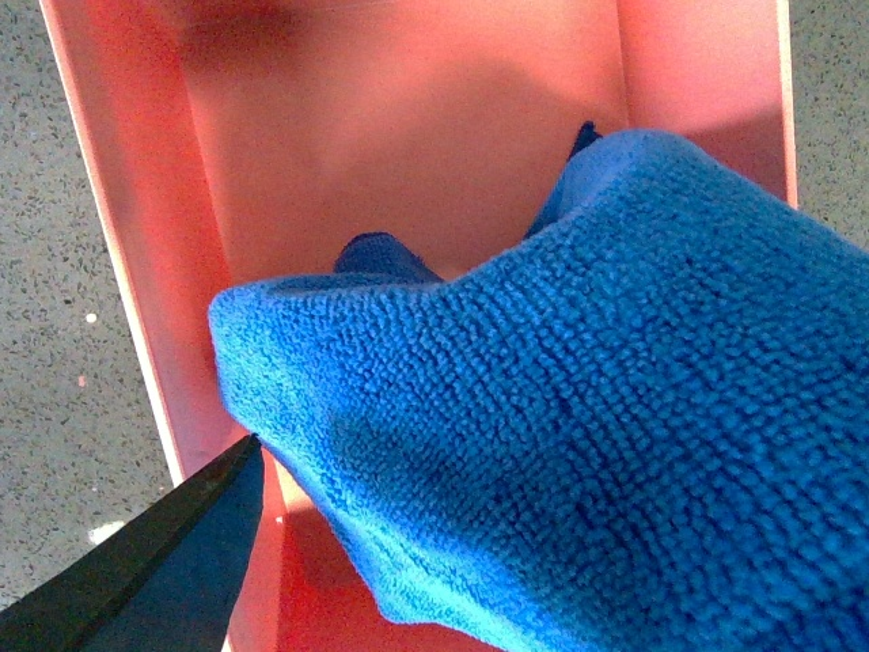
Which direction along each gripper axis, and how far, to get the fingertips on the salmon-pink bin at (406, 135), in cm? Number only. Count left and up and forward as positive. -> 2.2, 2.3, 19.2
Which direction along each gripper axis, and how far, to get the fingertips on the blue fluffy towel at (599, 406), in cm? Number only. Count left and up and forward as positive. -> -1.3, 2.7, -2.1
